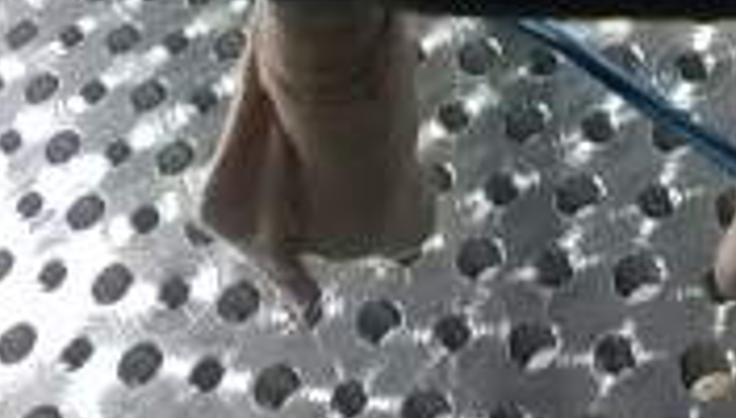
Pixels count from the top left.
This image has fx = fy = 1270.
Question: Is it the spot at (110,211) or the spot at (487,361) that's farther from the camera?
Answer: The spot at (110,211)

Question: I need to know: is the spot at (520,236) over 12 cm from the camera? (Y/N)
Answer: Y

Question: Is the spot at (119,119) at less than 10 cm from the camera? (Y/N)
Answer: N

